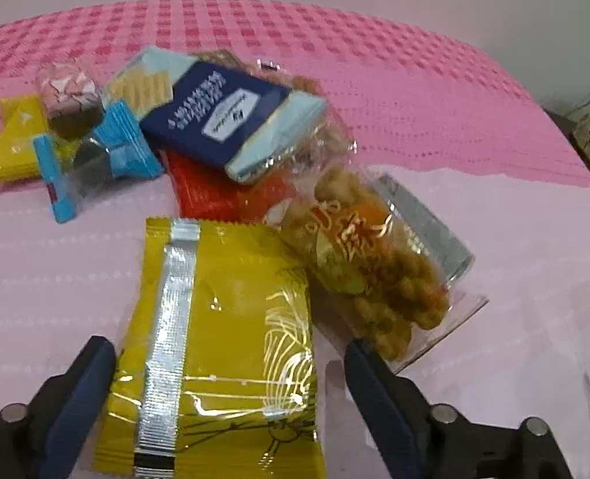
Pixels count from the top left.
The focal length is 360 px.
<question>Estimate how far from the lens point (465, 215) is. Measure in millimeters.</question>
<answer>209 mm</answer>
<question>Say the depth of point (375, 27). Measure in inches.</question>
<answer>14.7 in</answer>
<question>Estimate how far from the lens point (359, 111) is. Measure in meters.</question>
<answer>0.243 m</answer>
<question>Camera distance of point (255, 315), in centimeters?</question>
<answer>12.5 cm</answer>
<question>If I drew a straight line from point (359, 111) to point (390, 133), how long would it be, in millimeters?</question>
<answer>28 mm</answer>
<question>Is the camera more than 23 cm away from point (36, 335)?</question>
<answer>no</answer>
